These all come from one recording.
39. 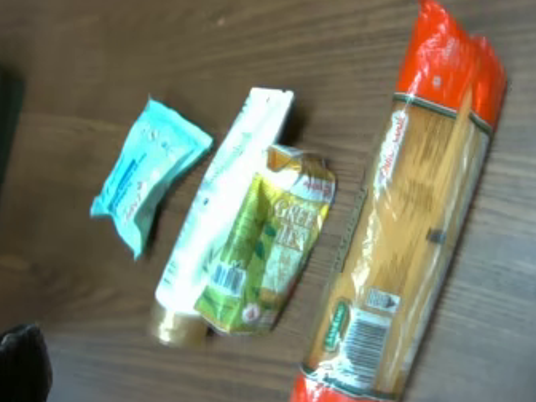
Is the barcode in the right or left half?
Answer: right
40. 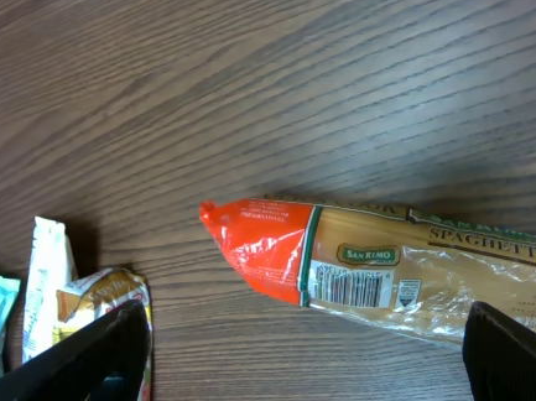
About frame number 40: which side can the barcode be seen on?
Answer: right
